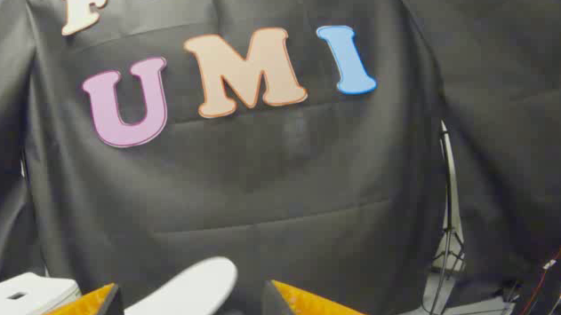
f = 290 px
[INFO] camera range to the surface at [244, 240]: 79.7 centimeters
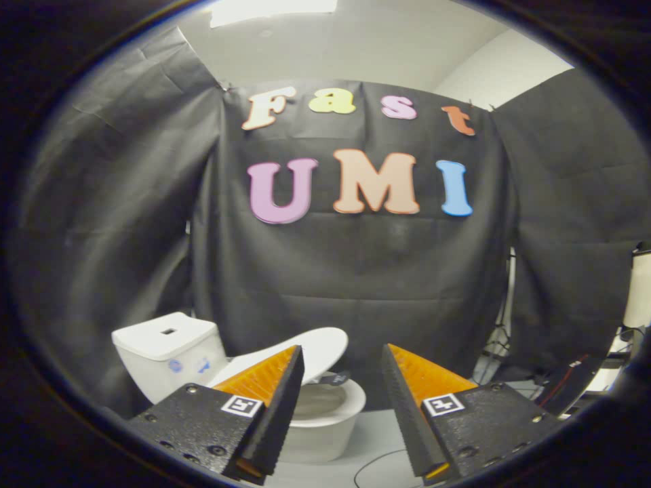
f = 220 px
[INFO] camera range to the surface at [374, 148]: 85.6 centimeters
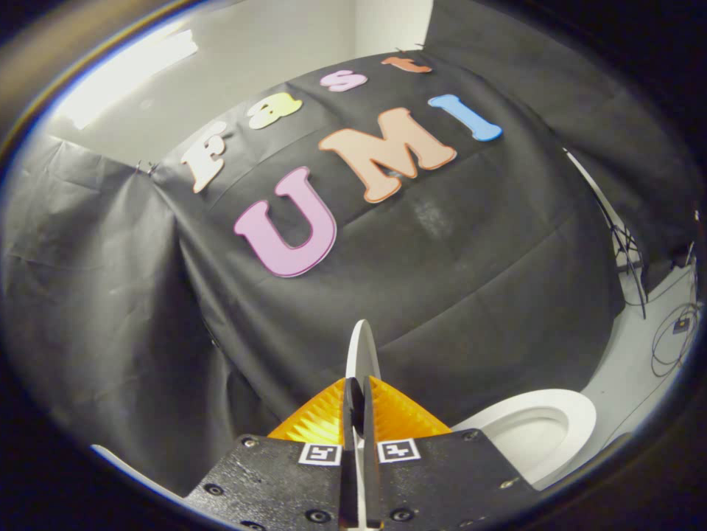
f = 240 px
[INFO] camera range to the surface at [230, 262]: 66.1 centimeters
